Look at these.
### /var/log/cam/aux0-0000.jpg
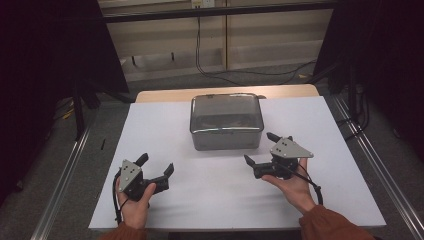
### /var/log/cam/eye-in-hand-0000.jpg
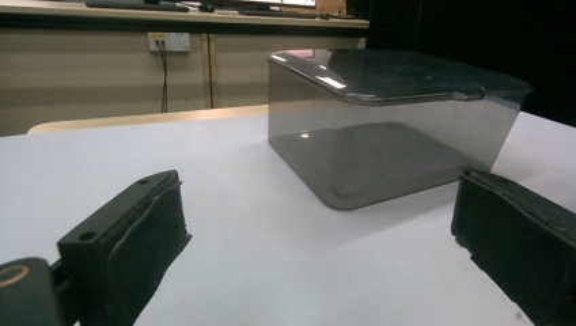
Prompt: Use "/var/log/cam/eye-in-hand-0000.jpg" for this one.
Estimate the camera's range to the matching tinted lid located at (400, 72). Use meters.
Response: 0.264 m or so.

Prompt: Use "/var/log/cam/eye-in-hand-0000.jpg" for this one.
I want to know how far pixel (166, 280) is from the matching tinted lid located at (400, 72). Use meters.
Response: 0.247 m

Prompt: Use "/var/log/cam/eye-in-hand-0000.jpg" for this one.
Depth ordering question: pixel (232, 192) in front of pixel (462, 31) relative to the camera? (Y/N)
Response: Y.

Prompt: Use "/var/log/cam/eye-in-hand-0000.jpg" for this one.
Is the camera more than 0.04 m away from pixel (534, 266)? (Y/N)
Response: Y.

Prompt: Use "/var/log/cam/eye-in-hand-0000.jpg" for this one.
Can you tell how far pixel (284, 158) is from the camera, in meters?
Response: It's about 0.319 m away.

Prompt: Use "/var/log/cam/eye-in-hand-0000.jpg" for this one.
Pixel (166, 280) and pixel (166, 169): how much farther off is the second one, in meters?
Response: 0.114 m, approximately.

